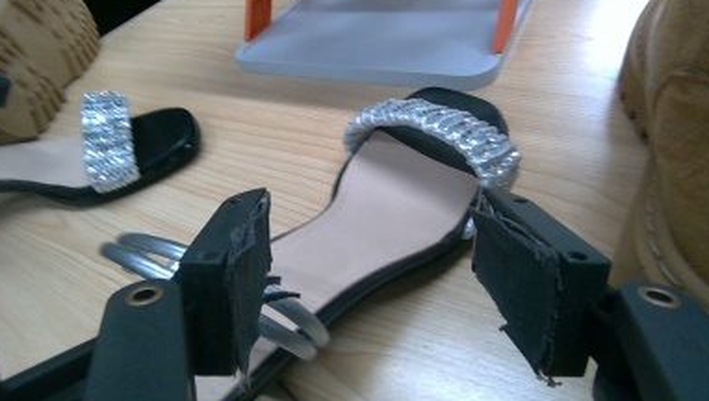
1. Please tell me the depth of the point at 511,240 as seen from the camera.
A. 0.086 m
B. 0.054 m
A. 0.086 m
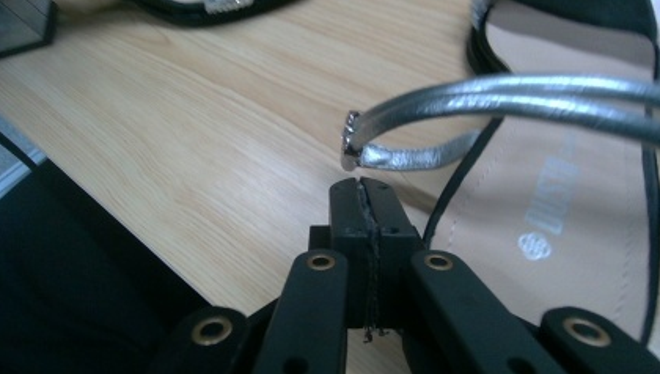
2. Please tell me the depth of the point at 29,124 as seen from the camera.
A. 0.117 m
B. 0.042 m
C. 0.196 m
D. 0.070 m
C. 0.196 m
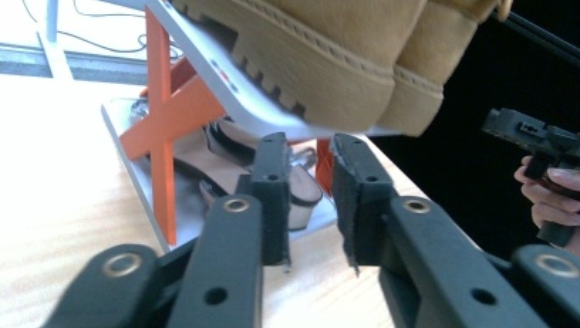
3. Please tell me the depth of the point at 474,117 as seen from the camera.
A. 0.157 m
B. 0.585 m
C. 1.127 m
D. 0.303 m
C. 1.127 m
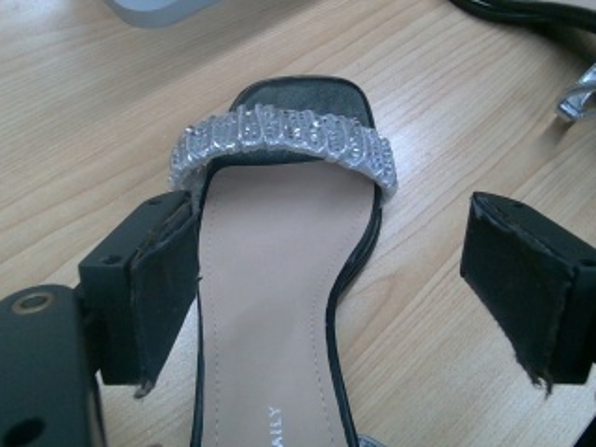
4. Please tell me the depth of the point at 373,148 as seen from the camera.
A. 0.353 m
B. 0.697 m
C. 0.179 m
C. 0.179 m
